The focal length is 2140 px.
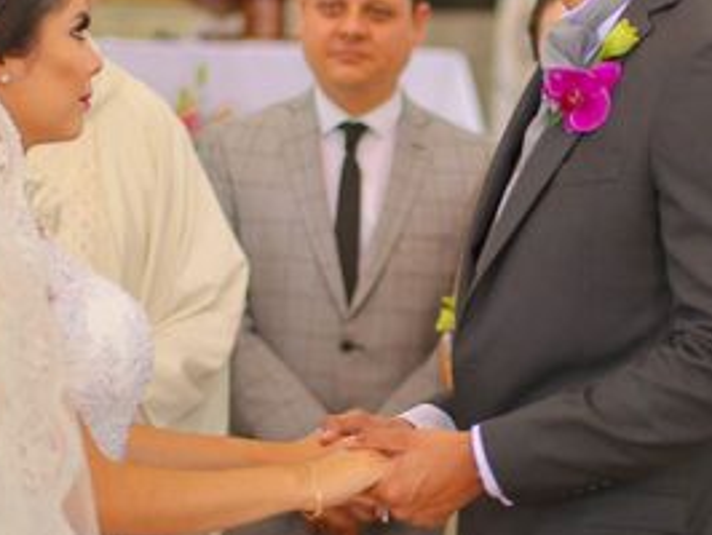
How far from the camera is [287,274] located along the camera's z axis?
12.9 ft

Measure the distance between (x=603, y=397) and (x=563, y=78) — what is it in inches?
15.7

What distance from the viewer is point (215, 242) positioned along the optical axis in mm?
3825

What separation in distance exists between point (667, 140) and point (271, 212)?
1.56m

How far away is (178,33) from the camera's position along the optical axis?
888 cm

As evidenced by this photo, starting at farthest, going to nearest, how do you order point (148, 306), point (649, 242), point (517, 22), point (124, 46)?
point (517, 22), point (124, 46), point (148, 306), point (649, 242)

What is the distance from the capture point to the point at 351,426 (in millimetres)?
2939

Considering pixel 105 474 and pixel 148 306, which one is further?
pixel 148 306

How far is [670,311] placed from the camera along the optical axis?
2.55 m

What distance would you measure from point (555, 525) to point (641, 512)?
0.35ft

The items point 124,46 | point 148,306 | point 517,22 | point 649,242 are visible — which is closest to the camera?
point 649,242

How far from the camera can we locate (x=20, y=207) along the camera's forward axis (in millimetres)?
2630

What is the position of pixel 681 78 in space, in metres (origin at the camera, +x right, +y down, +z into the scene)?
(0.38, -0.22, 2.50)

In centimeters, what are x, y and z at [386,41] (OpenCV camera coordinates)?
(6, -42, 394)

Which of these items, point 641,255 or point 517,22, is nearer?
point 641,255

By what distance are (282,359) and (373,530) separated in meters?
0.36

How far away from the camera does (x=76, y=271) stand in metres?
2.86

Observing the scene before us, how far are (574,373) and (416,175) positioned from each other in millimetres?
1423

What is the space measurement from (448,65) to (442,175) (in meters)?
2.18

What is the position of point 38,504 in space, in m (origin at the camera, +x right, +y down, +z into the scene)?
(-0.37, 0.28, 2.53)

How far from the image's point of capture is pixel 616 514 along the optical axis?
2.57m

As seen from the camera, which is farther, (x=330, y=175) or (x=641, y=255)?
(x=330, y=175)

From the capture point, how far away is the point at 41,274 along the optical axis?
2611 mm
